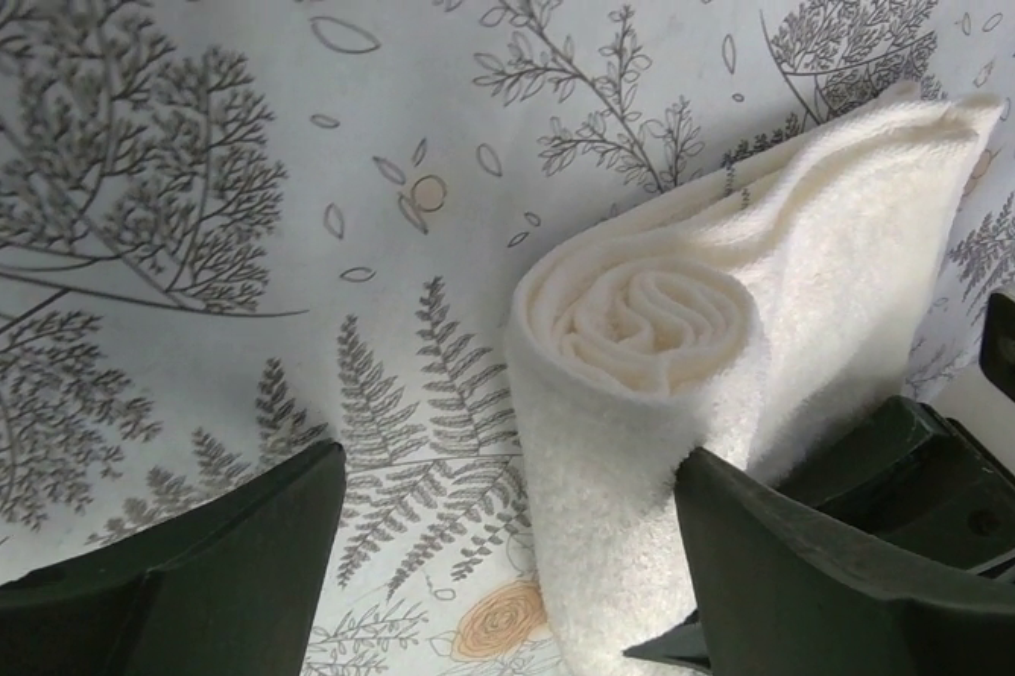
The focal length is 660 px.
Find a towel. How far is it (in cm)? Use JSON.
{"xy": [716, 319], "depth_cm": 14.2}
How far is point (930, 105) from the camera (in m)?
0.168
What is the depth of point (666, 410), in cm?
13.4
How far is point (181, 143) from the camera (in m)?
0.103
